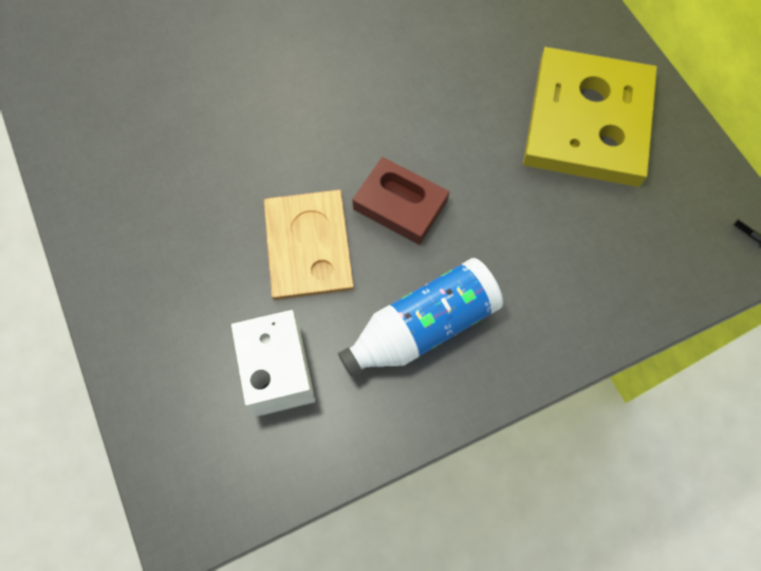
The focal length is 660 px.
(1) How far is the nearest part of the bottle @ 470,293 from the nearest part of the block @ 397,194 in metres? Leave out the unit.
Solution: 0.06
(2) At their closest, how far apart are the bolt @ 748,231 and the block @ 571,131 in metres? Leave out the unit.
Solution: 0.12
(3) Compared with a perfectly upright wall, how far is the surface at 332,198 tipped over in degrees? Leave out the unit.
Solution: 90
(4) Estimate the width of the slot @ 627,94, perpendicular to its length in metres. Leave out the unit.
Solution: 0.01
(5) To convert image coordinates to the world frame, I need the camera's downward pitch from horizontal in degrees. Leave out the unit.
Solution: 69
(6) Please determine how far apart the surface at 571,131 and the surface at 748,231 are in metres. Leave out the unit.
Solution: 0.24
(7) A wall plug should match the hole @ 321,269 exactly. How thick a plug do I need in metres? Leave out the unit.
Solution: 0.03
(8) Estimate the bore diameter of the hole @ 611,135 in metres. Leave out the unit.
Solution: 0.03
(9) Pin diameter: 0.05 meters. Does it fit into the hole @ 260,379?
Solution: no
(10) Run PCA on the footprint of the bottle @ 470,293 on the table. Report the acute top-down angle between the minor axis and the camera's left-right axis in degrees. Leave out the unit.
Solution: 60
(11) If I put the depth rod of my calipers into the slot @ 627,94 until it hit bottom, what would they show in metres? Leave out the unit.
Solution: 0.01
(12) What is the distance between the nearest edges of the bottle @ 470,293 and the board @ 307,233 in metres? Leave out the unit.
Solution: 0.05
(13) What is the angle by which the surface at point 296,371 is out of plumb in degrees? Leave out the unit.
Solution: 90
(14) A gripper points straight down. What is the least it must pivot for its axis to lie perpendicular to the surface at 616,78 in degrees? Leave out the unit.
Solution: 0
